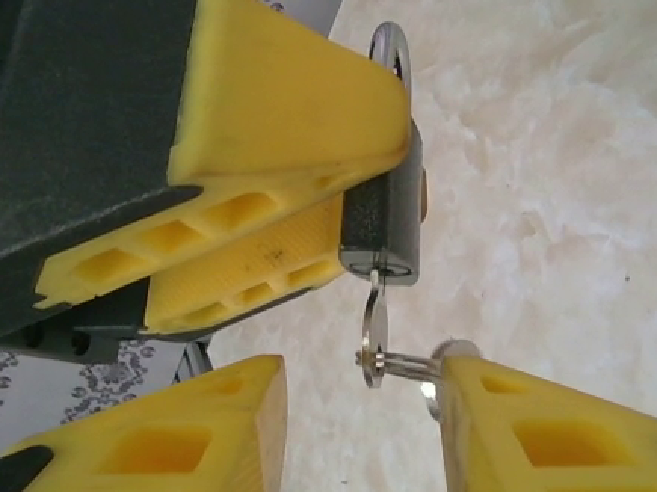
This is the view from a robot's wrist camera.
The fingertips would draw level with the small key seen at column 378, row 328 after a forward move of 0.5 inches.
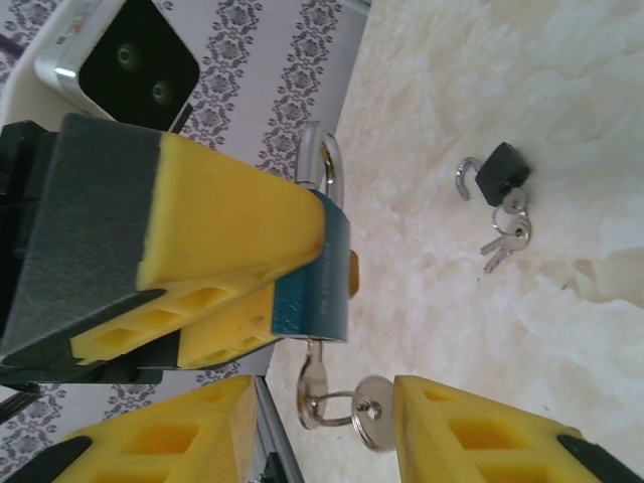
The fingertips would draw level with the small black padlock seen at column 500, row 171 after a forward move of 6.8 inches.
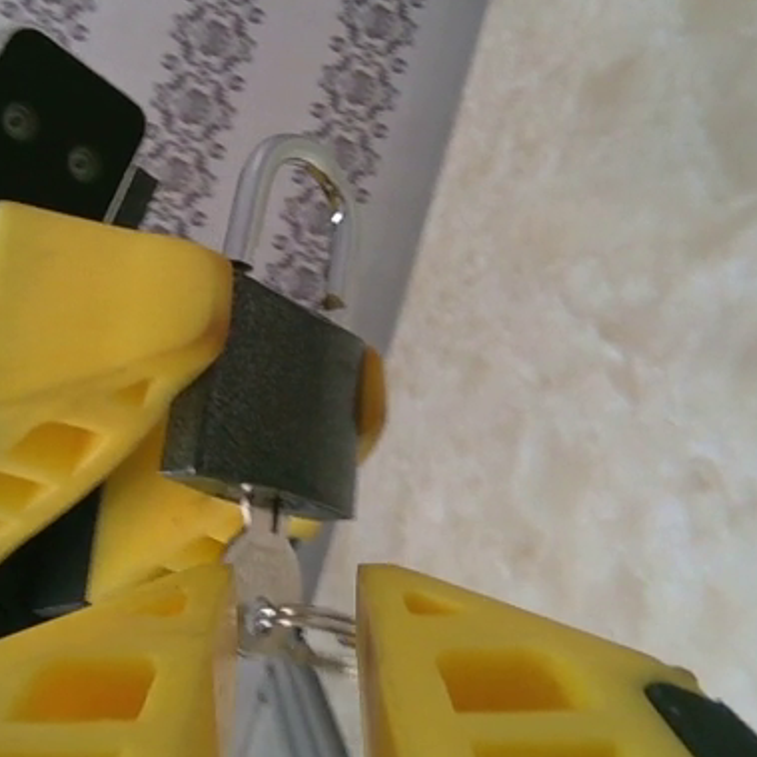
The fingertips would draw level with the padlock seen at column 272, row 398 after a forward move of 0.8 inches.
